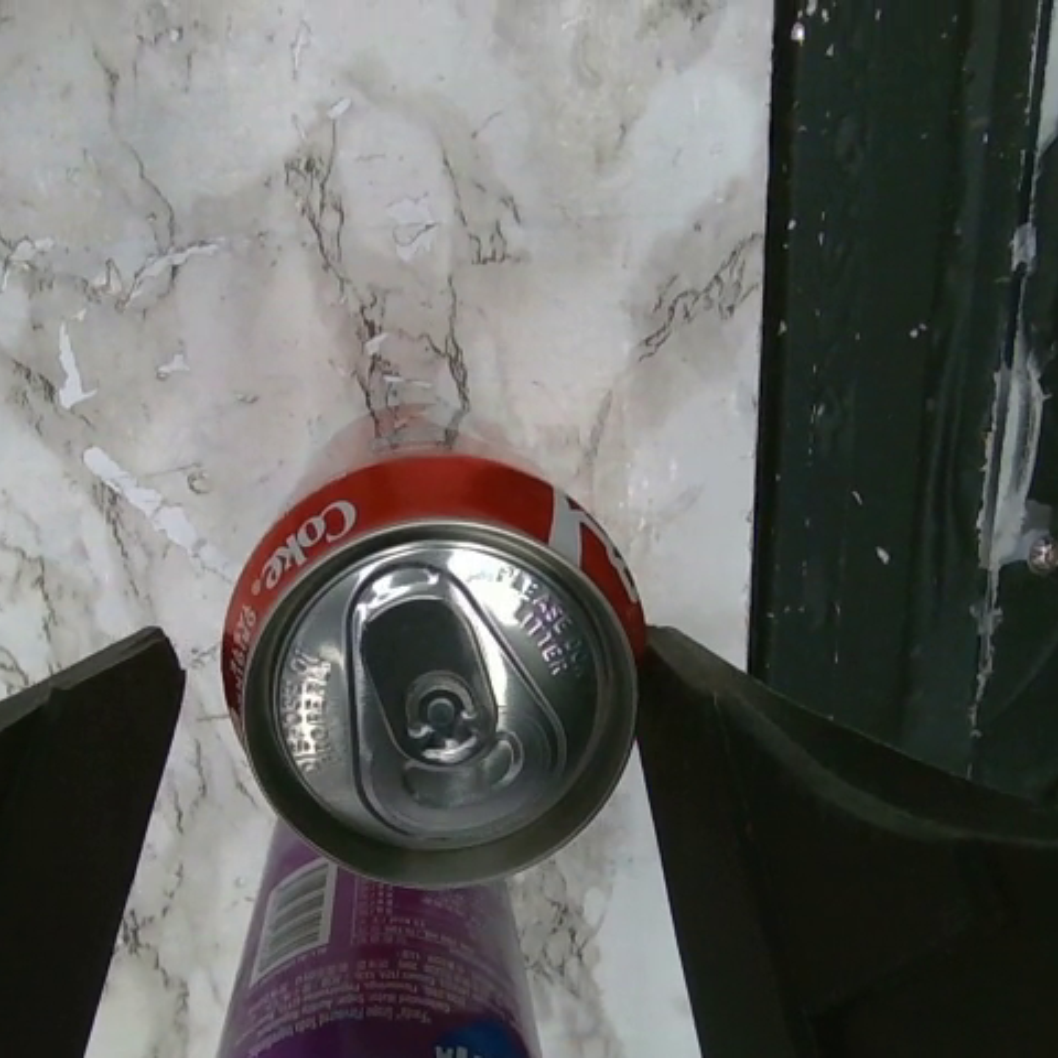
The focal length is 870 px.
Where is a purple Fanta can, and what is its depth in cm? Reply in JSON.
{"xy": [360, 968], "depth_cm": 15.8}
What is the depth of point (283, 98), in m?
0.203
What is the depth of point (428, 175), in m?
0.208
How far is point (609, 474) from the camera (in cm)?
22.9
